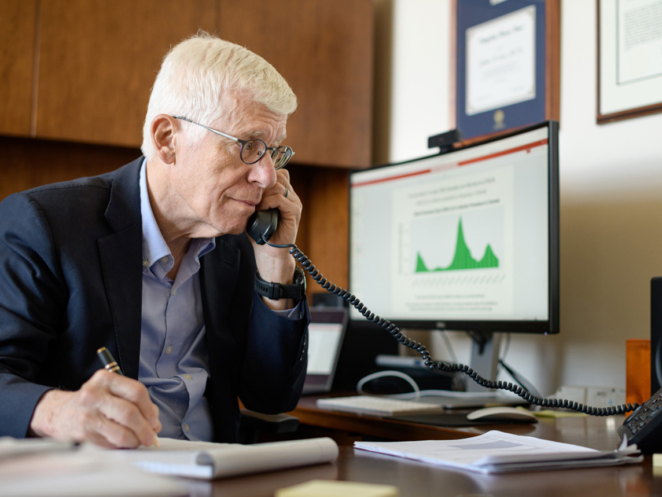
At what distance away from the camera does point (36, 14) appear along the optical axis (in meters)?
1.92

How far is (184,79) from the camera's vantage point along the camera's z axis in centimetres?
122

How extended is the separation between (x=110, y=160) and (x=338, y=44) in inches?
34.8

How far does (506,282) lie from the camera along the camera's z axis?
1520 mm

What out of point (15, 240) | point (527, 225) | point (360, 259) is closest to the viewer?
point (15, 240)

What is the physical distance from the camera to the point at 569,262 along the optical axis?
65.1 inches

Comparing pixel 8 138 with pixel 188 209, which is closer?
pixel 188 209

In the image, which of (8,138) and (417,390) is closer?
(417,390)

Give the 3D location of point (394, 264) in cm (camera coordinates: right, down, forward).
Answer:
(18, 4, 184)

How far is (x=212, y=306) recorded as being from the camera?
1324 mm

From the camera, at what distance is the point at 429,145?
1746 millimetres

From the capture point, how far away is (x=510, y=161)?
5.02 feet

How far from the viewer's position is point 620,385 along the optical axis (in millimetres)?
1521

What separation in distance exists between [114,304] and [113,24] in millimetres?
1199

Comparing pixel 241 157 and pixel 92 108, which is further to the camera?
pixel 92 108

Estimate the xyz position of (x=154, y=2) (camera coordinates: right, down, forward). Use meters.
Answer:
(-0.55, -0.76, 2.04)

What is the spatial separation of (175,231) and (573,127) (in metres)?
1.04

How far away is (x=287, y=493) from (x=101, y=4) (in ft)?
6.06

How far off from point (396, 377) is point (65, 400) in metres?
1.18

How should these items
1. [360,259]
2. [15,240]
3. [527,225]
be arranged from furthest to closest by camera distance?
[360,259]
[527,225]
[15,240]

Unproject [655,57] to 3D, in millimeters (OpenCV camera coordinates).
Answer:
(731, -429, 1481)

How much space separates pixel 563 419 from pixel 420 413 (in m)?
0.29

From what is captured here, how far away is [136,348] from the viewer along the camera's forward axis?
1144mm
